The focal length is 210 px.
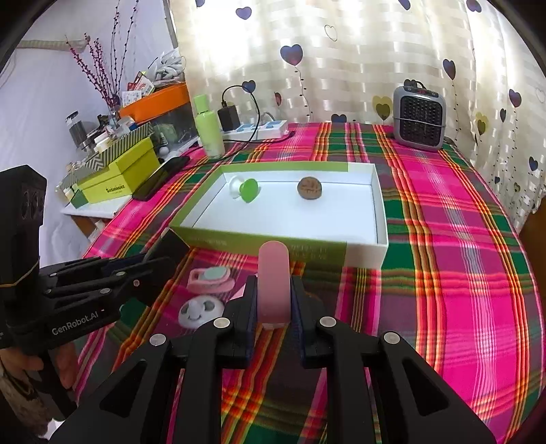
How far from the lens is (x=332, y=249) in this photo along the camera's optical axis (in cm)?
17.8

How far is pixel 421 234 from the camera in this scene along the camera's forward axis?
0.195 meters

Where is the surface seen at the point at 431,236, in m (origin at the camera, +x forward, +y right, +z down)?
(0.188, 0.183, 0.009)

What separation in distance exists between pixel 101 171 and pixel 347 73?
696mm

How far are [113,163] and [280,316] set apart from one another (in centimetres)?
50.1

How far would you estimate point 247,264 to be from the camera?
218 millimetres

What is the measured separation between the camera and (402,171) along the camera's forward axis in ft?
0.945

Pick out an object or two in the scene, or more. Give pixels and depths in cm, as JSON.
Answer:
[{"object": "pink clip", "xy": [212, 278], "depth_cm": 18.8}, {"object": "small grey heater", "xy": [419, 118], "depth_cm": 29.4}, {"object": "box", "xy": [382, 219], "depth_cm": 18.6}]

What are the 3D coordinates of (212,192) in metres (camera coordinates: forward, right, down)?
(0.316, -0.092, -0.057)

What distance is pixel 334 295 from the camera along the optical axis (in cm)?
17.3

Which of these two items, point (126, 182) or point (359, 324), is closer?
point (359, 324)

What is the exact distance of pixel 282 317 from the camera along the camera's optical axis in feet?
0.334

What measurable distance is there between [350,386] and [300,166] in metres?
0.278

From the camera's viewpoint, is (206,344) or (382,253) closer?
(206,344)

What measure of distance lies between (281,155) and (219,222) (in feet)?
0.636

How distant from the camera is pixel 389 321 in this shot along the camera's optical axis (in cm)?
14.3

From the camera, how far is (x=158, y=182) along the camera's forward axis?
401mm

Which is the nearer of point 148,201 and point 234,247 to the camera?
point 234,247
